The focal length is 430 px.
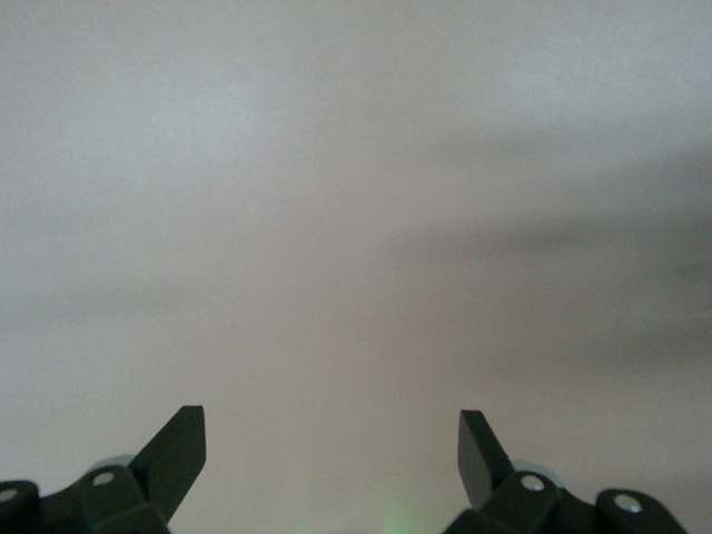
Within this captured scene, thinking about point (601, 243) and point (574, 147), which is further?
point (601, 243)

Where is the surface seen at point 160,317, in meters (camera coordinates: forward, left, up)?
(0.532, 0.246, -0.057)

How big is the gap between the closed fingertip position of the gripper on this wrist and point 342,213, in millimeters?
355

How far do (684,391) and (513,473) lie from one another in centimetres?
61.0

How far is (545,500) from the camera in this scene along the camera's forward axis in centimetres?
9.8

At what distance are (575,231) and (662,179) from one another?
4.29 inches

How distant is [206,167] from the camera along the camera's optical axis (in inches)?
18.83

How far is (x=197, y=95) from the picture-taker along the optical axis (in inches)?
17.94

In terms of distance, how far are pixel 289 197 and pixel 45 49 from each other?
28.9 cm

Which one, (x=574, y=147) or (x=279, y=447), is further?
(x=279, y=447)

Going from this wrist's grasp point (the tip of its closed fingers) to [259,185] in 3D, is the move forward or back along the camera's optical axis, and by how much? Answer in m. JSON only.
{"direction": "forward", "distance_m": 0.320}

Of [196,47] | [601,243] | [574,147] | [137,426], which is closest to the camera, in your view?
[196,47]

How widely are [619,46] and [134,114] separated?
517 mm

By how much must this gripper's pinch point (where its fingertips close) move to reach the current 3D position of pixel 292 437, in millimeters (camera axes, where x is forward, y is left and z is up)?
(423, 82, -165)

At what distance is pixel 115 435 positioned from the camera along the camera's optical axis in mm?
585

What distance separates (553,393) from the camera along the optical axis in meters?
0.568

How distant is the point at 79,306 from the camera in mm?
528

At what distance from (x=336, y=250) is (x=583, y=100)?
12.42 inches

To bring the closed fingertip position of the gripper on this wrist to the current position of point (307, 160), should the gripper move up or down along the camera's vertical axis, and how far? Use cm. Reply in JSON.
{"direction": "up", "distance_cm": 18.5}

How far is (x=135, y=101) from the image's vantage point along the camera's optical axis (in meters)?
0.457

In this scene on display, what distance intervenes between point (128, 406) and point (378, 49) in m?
0.541

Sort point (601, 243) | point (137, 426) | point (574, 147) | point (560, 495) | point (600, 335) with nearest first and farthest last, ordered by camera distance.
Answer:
1. point (560, 495)
2. point (574, 147)
3. point (601, 243)
4. point (600, 335)
5. point (137, 426)

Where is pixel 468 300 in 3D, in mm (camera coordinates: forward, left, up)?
(528, -134, -36)

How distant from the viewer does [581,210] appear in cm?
49.6

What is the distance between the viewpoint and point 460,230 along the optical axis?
50.2cm

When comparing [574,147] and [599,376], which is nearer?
[574,147]

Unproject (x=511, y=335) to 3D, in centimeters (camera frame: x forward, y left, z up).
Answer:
(54.3, -19.1, -8.0)
